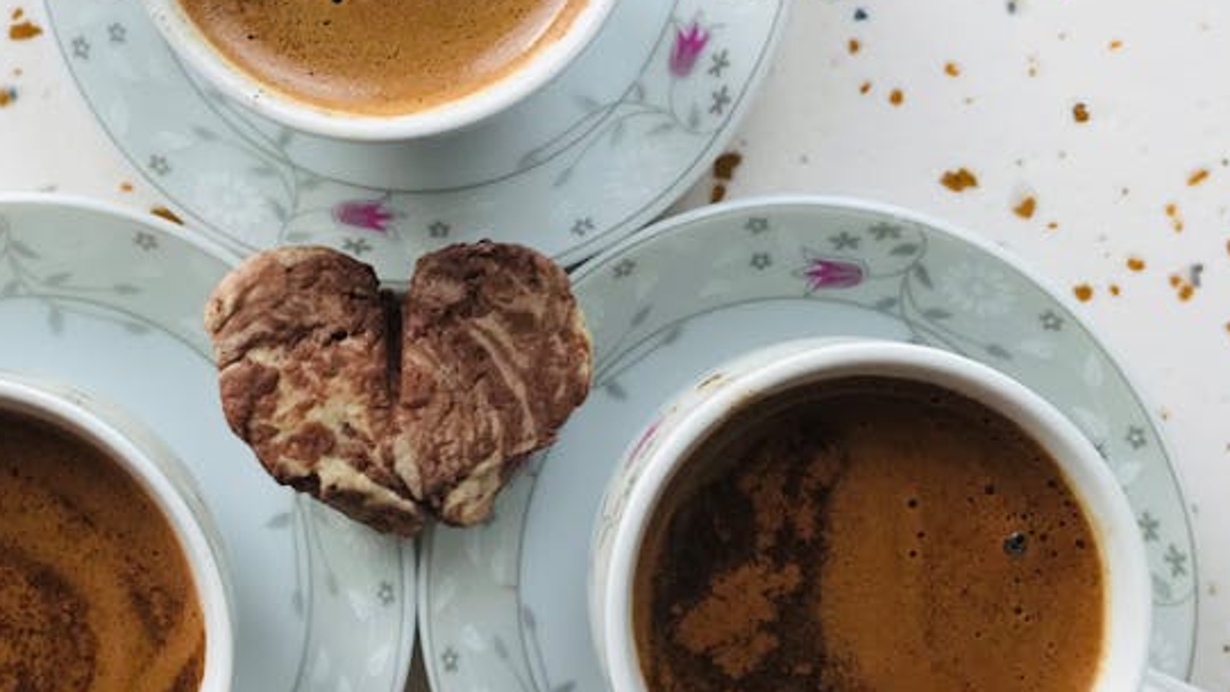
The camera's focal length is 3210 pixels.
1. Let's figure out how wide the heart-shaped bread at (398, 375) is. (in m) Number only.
0.048
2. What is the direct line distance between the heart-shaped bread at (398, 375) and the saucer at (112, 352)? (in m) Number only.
0.042
